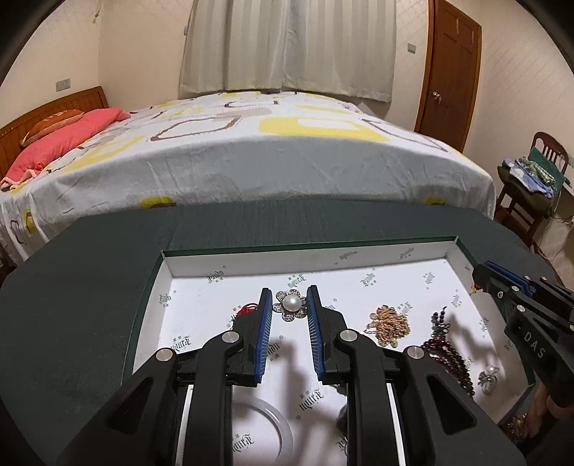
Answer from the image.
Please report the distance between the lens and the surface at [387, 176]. It's roughly 0.367 m from the lens.
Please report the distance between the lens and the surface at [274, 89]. It's roughly 1.323 m from the lens.
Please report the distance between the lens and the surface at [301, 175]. It's roughly 0.356 m from the lens.
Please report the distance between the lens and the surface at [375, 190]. It's roughly 0.376 m from the lens.
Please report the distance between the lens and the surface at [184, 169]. It's roughly 0.333 m from the lens.
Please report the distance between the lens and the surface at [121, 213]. It's roughly 0.312 m from the lens.
